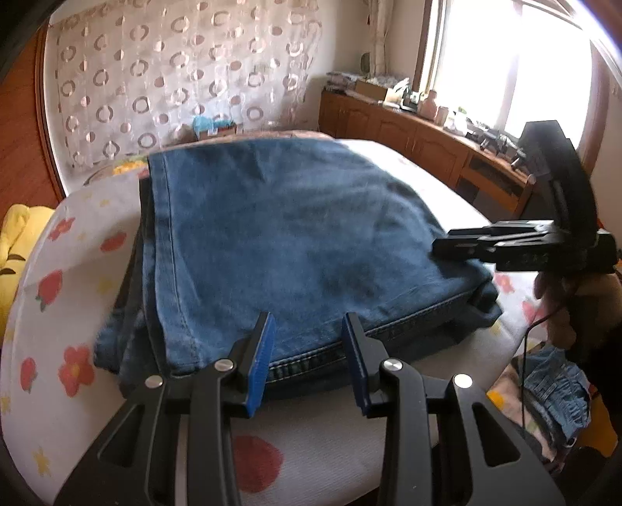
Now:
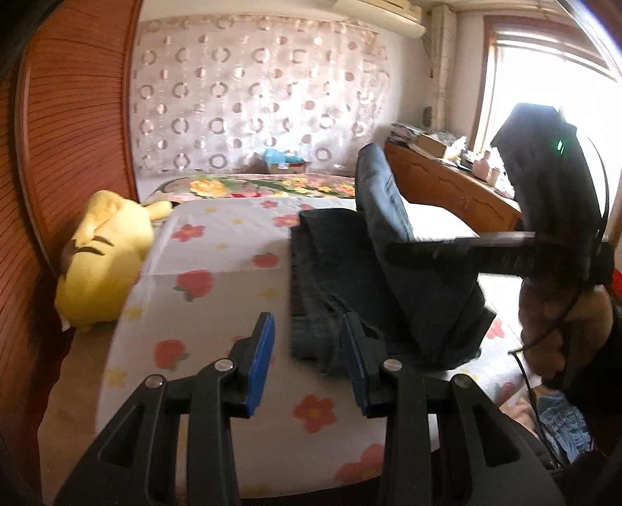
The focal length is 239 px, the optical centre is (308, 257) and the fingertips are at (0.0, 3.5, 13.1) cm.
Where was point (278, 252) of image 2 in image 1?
[128, 229]
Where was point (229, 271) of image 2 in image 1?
[78, 264]
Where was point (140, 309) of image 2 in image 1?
[13, 329]
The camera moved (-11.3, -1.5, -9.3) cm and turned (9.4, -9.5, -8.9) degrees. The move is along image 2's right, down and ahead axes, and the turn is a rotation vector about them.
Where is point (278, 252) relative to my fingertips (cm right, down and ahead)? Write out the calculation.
Same point in image 1: (128, 229)
Lens distortion: too large to triangulate
Depth ≈ 33.5 cm
Right of the camera = (x - centre x) · depth / focal length = (278 - 308) · 33.5 / 239 = -4.2 cm
Down from the camera = (y - centre y) · depth / focal length = (252 - 257) · 33.5 / 239 = -0.7 cm
From the fingertips = (right, down, depth) - fingertips = (-4.2, -0.7, 33.5) - (0.0, 3.5, 13.1) = (-4.2, -4.2, 20.4) cm
Would closing now pinch that exact spot? no
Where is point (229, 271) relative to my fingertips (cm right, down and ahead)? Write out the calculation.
Same point in image 1: (78, 264)
Lens distortion: too large to triangulate
Depth ≈ 29.1 cm
Right of the camera ≈ -10.0 cm
Down from the camera ≈ 1.7 cm
From the fingertips = (right, down, depth) - fingertips = (-10.0, 1.7, 29.1) - (0.0, 3.5, 13.1) = (-10.0, -1.8, 16.0) cm
Would closing now pinch that exact spot? no
